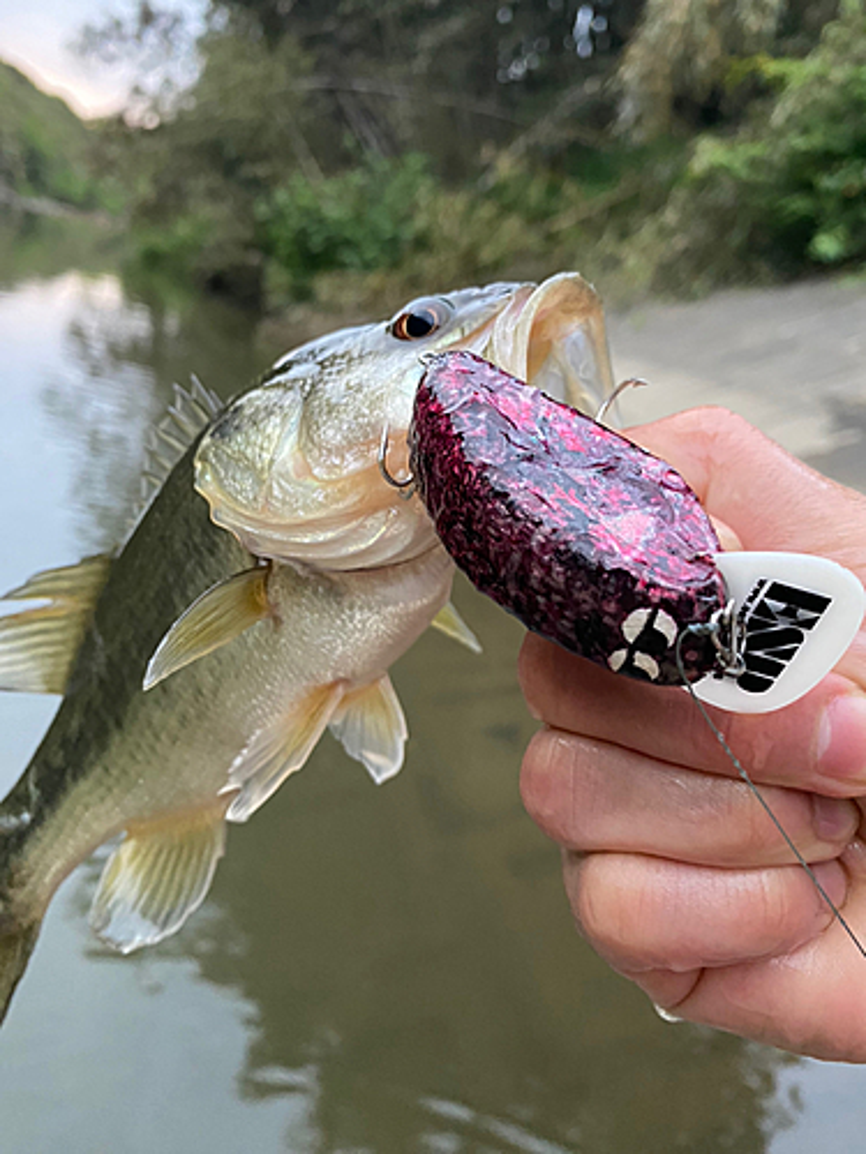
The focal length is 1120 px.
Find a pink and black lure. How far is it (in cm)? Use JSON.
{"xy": [566, 522], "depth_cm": 16.2}
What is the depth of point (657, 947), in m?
0.202
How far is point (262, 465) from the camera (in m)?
0.236
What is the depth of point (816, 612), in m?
0.158
